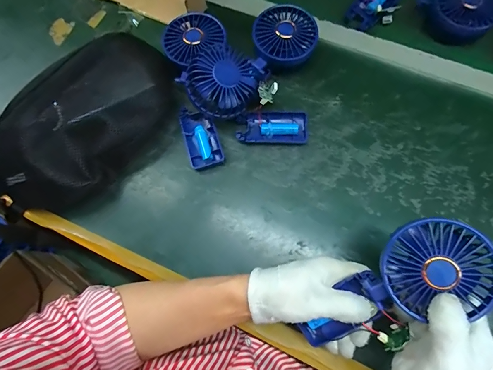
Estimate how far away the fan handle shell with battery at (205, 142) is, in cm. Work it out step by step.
Endpoints: (183, 107), (203, 169)
True size ≈ 8.9 cm
Size in pixels = √((203 − 183)² + (169 − 107)²) = 65 px
Focal length ≈ 310 px
Depth = focal length × true size / size in pixels = 310 × 8.9 / 65 = 42.4 cm
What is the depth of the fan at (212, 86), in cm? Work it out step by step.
Endpoints: (193, 58), (247, 106)
True size ≈ 9.2 cm
Size in pixels = √((247 − 193)² + (106 − 58)²) = 72 px
Depth = focal length × true size / size in pixels = 310 × 9.2 / 72 = 39.6 cm
